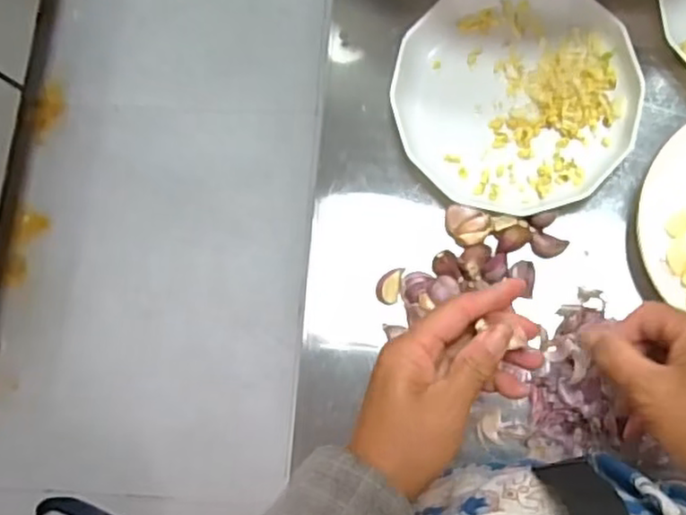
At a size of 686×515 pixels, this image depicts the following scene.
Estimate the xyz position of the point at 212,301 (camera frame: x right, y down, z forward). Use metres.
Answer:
(-0.245, 0.091, 1.440)

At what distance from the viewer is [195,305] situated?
56.76 inches

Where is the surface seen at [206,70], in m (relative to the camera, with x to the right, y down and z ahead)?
(-0.264, -0.380, 1.502)

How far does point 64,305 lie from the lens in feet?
4.861

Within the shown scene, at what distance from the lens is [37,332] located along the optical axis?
148.5cm

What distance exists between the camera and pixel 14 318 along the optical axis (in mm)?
1498

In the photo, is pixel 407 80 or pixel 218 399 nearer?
pixel 407 80

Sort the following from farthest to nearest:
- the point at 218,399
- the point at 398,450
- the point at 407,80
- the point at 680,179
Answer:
the point at 218,399 → the point at 407,80 → the point at 680,179 → the point at 398,450

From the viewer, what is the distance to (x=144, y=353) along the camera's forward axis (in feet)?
4.734

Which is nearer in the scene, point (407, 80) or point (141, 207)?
point (407, 80)

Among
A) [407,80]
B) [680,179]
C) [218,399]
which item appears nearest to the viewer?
[680,179]

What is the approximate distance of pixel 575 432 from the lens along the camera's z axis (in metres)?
0.509

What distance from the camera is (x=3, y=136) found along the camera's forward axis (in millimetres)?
1322

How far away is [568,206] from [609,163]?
5.0 centimetres

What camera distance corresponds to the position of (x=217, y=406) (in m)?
1.416

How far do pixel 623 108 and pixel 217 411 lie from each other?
1.076 m

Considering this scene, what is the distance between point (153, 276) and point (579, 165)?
107.8 cm

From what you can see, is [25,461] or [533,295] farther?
[25,461]

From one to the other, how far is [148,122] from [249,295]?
1.361ft

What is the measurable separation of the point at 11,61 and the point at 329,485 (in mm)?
1451

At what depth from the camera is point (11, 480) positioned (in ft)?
4.763

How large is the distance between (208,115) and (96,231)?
0.321 metres

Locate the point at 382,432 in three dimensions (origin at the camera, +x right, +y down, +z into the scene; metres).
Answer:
(0.024, 0.096, 0.379)
